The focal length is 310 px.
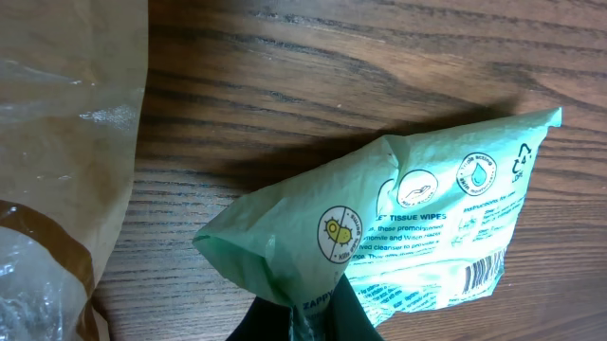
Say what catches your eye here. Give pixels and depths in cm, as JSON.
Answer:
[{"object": "brown paper bag", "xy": [65, 113], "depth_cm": 6.3}, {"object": "wipes pack", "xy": [428, 218], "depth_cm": 9.1}, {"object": "barcode", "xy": [482, 275], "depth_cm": 11.1}]

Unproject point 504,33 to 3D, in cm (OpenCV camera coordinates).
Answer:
(6.5, -4.5, 9.9)

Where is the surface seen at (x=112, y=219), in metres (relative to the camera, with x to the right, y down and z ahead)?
(-0.053, 0.013, 0.084)

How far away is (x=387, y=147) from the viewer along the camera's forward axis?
8.9 cm

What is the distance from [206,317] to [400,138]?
4.11 inches

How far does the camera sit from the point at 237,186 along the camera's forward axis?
10.0 centimetres

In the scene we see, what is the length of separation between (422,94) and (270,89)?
0.166ft

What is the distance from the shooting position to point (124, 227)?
0.315 feet

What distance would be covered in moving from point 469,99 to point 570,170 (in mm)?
82

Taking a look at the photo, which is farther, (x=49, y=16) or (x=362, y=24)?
(x=362, y=24)

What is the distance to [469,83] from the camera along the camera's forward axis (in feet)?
0.34

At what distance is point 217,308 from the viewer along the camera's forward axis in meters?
0.12

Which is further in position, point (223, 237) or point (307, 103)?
point (307, 103)

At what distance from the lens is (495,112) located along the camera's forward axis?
0.375ft

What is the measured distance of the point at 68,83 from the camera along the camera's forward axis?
60mm

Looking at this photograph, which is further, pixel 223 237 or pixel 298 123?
pixel 298 123

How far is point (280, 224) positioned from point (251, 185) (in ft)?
0.11

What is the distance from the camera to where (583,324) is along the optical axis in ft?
0.83
